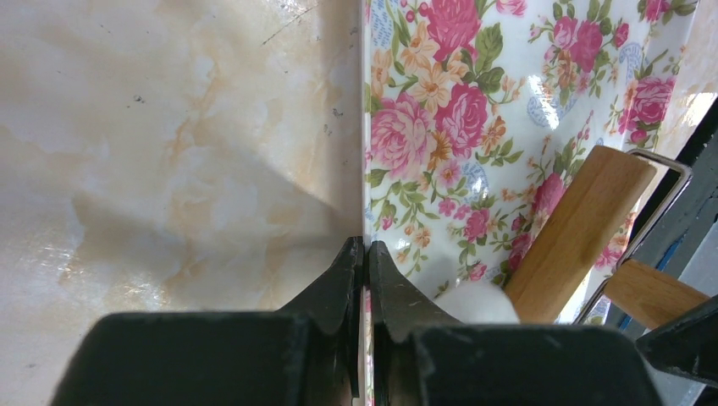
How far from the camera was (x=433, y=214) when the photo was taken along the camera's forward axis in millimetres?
167

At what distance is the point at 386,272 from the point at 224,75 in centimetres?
7.6

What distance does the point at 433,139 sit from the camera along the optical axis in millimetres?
153

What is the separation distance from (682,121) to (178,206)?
349 millimetres

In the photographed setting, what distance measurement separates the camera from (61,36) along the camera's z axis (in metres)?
0.088

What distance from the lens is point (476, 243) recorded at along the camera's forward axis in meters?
0.189

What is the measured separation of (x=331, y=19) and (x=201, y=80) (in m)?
0.046

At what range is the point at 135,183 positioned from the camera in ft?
0.349

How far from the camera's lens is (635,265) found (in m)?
0.189

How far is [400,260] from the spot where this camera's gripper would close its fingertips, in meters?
0.024

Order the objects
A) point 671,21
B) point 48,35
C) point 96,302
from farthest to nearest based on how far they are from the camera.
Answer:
point 671,21
point 96,302
point 48,35

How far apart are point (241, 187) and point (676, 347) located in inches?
7.25

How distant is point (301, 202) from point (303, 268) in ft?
0.092

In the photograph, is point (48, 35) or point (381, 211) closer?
point (48, 35)

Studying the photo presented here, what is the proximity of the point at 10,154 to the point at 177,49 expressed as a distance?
0.160ft

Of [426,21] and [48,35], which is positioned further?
[426,21]

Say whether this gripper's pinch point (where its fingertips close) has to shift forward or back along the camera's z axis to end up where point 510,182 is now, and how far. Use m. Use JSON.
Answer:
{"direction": "forward", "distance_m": 0.039}

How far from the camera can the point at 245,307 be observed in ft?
0.453

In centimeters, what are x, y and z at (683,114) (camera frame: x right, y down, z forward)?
(24.2, -6.7, 27.4)

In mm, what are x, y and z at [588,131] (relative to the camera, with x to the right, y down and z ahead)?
(130, -42, 210)

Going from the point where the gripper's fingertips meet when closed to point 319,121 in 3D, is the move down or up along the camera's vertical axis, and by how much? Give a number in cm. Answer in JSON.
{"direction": "up", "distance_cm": 4.8}

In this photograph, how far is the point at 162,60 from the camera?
0.100 metres

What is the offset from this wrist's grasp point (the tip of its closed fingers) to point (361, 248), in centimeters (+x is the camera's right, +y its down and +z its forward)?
(-0.1, -0.3, -1.8)

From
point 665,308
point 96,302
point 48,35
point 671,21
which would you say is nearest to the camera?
point 48,35

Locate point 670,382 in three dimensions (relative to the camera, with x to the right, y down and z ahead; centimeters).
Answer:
(42.3, 25.0, 50.2)

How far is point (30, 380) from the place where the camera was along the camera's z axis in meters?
0.110
